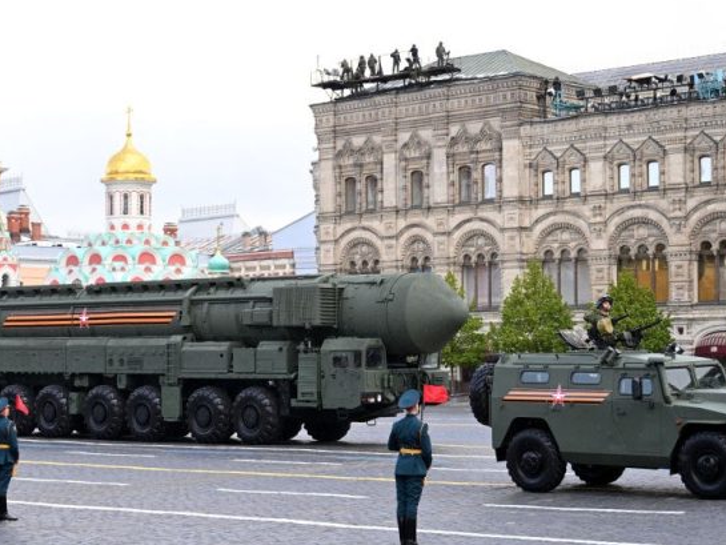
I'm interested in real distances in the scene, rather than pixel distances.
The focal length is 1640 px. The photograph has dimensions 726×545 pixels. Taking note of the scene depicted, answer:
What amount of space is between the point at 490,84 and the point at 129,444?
3639 centimetres

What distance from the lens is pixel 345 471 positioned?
26682mm

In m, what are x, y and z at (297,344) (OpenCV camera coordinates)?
(-1.38, 1.52, 34.64)

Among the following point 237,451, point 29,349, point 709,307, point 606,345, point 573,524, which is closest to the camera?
point 573,524

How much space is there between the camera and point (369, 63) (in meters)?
72.6

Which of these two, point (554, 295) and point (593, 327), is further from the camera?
point (554, 295)

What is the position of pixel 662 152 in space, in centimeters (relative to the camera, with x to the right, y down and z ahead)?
(1164, -466, 6371)

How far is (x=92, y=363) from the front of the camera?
37460 mm

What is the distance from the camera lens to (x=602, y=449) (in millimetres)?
21853

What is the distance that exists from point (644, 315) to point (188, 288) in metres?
27.3

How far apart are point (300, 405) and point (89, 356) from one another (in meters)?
6.41

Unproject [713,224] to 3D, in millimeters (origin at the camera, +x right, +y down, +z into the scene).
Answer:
(13468, -1844, 63133)

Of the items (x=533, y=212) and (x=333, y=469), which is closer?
(x=333, y=469)

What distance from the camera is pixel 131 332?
1479 inches

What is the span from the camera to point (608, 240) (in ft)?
216

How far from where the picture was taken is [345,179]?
241 ft

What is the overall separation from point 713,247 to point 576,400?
4266 centimetres

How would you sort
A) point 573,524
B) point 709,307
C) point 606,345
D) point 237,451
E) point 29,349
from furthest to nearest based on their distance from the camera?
point 709,307 → point 29,349 → point 237,451 → point 606,345 → point 573,524

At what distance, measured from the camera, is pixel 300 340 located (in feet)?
114

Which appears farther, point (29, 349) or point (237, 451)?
point (29, 349)

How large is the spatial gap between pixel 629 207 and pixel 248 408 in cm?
3357

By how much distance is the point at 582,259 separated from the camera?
6693cm

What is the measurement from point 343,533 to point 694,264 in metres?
47.6
